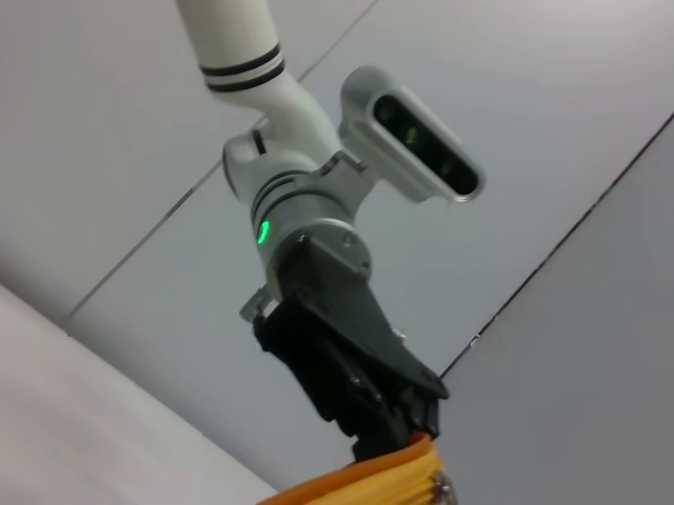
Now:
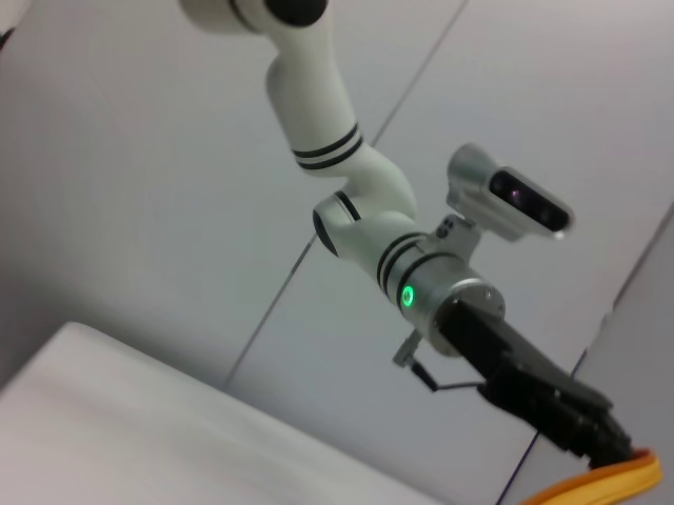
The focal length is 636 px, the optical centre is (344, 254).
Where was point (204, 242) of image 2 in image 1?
[72, 159]
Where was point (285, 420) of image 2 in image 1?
[124, 374]
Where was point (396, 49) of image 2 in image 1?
out of view
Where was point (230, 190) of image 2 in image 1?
[113, 109]
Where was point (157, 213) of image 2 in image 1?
[22, 112]
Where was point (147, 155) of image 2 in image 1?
[25, 44]
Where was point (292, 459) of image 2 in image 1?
[112, 414]
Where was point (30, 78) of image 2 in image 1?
out of view
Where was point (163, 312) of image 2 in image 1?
[6, 226]
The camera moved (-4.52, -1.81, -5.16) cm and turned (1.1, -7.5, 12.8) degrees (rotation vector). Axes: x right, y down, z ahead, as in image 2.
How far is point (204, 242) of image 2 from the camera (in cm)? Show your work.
Match in image 1: (72, 159)
Lens distortion: small
With the camera's turn undone = (72, 159) rotated by (-1.1, 7.5, -12.8) degrees = (154, 226)
Disparity in x = 154 - 204 = -50 px
Pixels from centre = 154 - 344 = -190 px
Depth = (focal length * move right - pixels from centre * move ahead) / disparity = (636 * (-4.52) - (-190) * (-5.16)) / (-50) = (-2874.72 - 980.4) / (-50) = -3855.12 / (-50) = 77.1 cm
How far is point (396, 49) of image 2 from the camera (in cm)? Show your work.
Match in image 1: out of view, so can't triangulate
Estimated depth ≈ 80.3 cm
